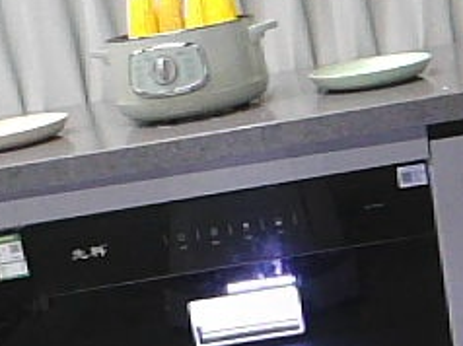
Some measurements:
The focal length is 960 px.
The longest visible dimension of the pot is 25 centimetres.
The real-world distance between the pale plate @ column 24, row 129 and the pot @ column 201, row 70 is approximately 30 centimetres.
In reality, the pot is 13 centimetres wide.
